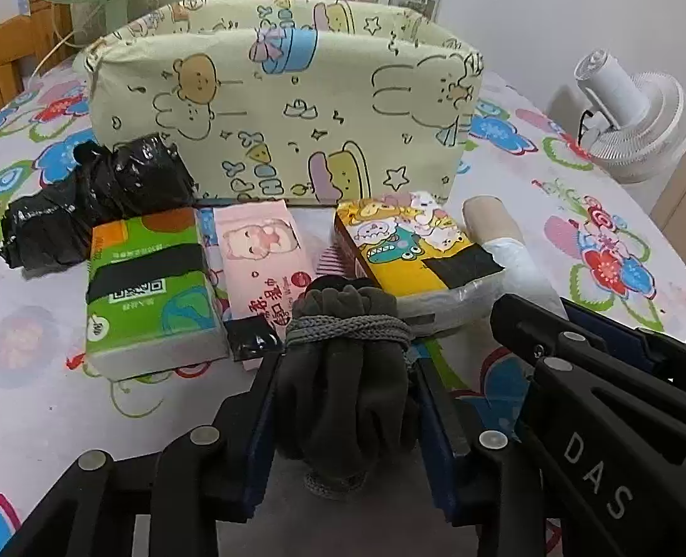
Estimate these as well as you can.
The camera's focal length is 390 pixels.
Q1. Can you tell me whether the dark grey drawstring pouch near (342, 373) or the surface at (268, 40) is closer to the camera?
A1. The dark grey drawstring pouch near (342, 373), it seems.

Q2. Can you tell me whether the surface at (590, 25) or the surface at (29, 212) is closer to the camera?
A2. The surface at (29, 212), it seems.

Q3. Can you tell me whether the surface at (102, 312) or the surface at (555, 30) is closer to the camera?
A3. The surface at (102, 312), it seems.

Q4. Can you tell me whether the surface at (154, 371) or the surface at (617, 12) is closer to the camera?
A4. The surface at (154, 371), it seems.

